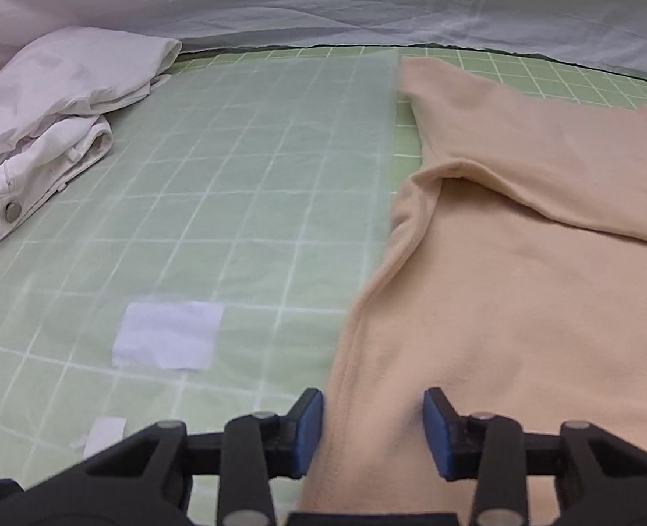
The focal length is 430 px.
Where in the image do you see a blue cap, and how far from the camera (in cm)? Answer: I don't see the blue cap anywhere in the frame.
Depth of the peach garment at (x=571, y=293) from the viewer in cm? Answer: About 19.0 centimeters.
